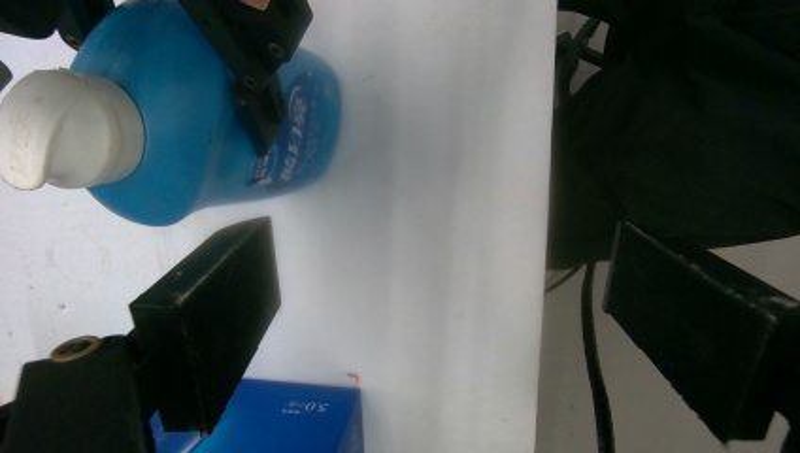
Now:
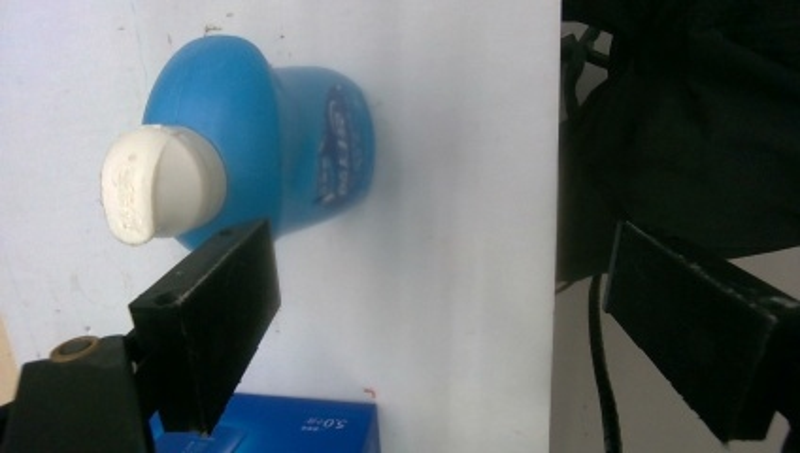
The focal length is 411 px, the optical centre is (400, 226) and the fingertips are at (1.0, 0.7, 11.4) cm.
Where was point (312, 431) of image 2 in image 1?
[292, 414]
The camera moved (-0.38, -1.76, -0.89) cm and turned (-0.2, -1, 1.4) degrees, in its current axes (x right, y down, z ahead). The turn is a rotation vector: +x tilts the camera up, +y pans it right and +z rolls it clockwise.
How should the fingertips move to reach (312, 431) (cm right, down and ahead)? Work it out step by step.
Match in image 1: (292, 414)
Lens distortion: small
Without the rotation = (292, 414) rotated by (0.2, 1, -1.4) degrees = (304, 414)
Parallax in y = 414 - 431 = -17 px
Pixels from centre = 414 - 226 = 188 px
Depth = (focal length · move down - pixels from centre · move ahead) / parallax = (411 · (-1.76) - 188 · (-0.89)) / (-17) = (-723.36 - (-167.32)) / (-17) = -556.04 / (-17) = 32.7 cm
Right of the camera = (x - centre x) · depth / focal length = (312 - 400) · 32.7 / 411 = -7.0 cm
Down from the camera = (y - centre y) · depth / focal length = (431 - 226) · 32.7 / 411 = 16.3 cm
Offset = (right, down, depth) - fingertips = (-7.0, 16.3, 32.7) - (1.0, 0.7, 11.4) = (-8.0, 15.6, 21.3) cm
If I closed now, would that point be between the fingertips? no
